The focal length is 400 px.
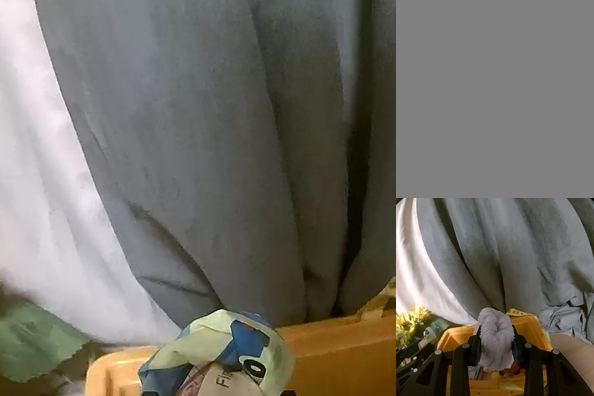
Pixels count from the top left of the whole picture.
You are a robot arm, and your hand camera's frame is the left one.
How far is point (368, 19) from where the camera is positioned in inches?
10.66

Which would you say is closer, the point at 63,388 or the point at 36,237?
the point at 36,237

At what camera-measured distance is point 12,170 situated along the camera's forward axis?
0.290 metres

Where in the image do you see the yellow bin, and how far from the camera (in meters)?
[352,352], 0.266 meters

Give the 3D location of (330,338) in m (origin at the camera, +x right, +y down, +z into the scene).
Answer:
(0.097, 0.099, 0.266)

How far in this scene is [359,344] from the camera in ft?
0.873

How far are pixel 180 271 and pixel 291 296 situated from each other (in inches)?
4.21

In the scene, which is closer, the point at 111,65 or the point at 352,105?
the point at 111,65

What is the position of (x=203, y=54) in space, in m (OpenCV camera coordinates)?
(0.003, -0.092, 0.242)

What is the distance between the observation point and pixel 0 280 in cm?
28.1

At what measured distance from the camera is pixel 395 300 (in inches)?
10.79

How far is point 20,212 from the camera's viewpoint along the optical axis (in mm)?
291

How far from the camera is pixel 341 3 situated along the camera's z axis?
0.268 m

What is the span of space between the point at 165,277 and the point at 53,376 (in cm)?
14.9

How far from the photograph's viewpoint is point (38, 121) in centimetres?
32.2

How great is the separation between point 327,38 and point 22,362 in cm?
30.7

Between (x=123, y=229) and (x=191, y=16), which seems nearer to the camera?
(x=191, y=16)

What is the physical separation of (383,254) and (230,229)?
13.5 cm
